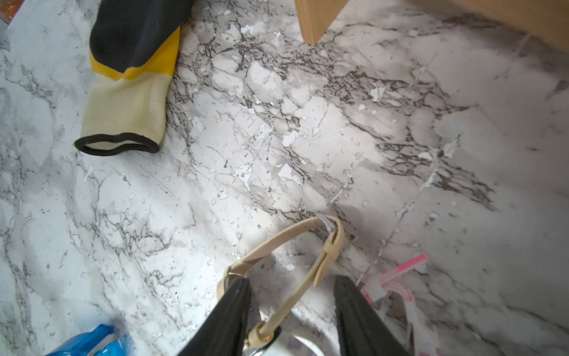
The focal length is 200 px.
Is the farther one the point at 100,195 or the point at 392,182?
the point at 100,195

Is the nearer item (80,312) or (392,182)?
(392,182)

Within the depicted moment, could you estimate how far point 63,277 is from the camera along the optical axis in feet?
0.58

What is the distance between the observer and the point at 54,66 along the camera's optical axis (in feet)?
0.73

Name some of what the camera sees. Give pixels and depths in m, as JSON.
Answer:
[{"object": "slim beige-strapped watch", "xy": [295, 234], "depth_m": 0.131}]

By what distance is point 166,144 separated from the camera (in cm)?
17.0

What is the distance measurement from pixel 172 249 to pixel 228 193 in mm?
62

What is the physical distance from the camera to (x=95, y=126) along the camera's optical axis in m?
0.16

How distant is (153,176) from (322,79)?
156 millimetres

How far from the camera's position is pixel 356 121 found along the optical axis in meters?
0.13

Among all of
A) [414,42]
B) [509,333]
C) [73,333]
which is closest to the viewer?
[509,333]

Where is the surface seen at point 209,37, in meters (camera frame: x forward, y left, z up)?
(0.175, 0.067, 0.114)

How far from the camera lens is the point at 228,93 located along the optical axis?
0.16 m

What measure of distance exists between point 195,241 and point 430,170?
0.543ft

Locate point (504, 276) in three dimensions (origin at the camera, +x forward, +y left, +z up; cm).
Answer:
(10.4, -11.4, -4.9)

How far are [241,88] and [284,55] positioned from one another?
0.135 feet

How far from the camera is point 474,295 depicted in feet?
0.35

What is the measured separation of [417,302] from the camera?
11.1 cm
